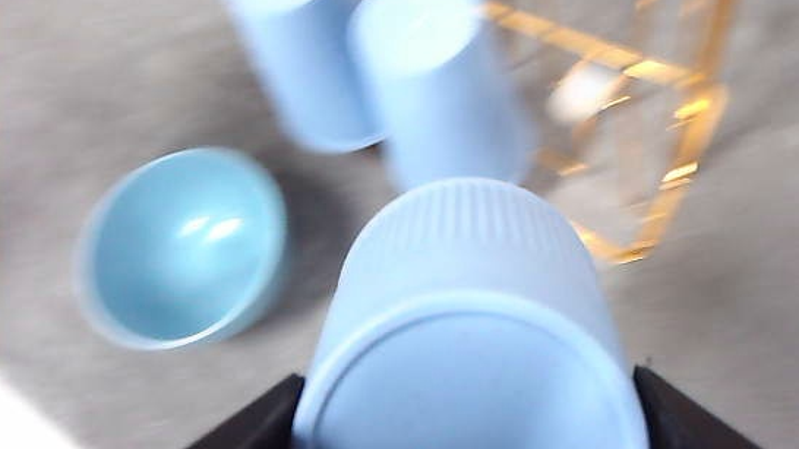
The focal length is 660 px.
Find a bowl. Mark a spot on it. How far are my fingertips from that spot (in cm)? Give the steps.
Where the fingertips would meet: at (472, 394), depth ≈ 12.3 cm
Bowl: at (183, 244), depth ≈ 42.2 cm
Forward = object depth - fingertip depth = 42.2 - 12.3 = 29.9 cm
Right of the fingertips ≈ -18.2 cm
Down from the fingertips ≈ -2.4 cm
Straight-line distance = √(forward² + right² + down²) = √(29.9² + (-18.2)² + (-2.4)²) = 35.1 cm
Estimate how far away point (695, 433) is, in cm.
9.4
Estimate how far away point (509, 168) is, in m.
0.356
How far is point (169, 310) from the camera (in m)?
0.401
